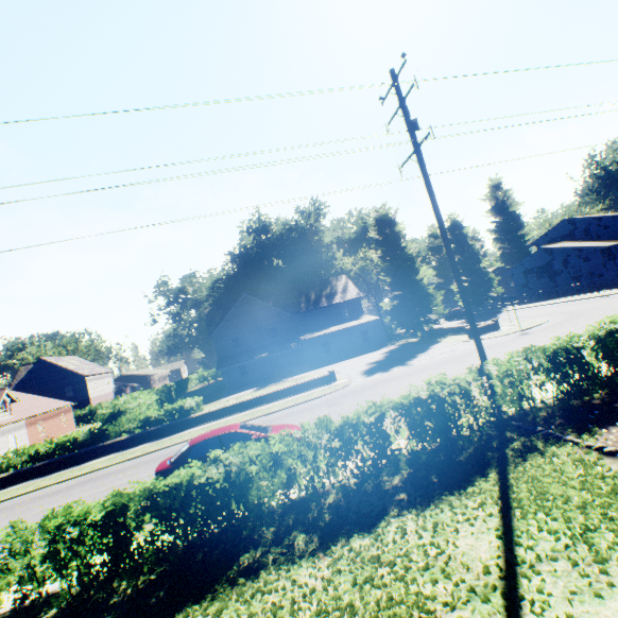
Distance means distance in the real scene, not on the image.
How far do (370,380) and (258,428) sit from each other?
37.6 ft

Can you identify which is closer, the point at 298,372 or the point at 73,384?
the point at 298,372

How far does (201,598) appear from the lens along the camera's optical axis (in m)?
6.19

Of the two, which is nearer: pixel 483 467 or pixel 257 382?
pixel 483 467

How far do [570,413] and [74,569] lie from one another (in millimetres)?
12655

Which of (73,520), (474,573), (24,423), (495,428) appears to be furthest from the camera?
(24,423)

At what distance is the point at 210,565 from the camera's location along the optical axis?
22.8 feet

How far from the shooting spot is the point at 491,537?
557cm

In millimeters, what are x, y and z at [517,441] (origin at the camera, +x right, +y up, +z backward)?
(5159, -3263, -8350)

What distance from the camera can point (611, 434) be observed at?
296 inches

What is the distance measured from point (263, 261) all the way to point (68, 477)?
47946mm

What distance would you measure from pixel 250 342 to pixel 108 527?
121 feet

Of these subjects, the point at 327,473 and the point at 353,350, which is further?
the point at 353,350

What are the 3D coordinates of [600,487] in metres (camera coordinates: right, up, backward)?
(5.09, -3.12, -5.89)

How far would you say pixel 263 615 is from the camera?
538cm

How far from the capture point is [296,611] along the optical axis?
17.1 feet

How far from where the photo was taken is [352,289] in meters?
48.6

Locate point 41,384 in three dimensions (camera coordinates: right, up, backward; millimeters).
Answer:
(-40223, -11428, -52441)

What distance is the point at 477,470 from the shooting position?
7.62m

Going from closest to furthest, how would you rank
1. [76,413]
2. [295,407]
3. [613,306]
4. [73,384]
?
1. [295,407]
2. [613,306]
3. [76,413]
4. [73,384]

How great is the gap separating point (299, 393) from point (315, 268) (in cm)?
3724

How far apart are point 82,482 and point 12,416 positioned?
27800 millimetres

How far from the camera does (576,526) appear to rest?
5.28 m
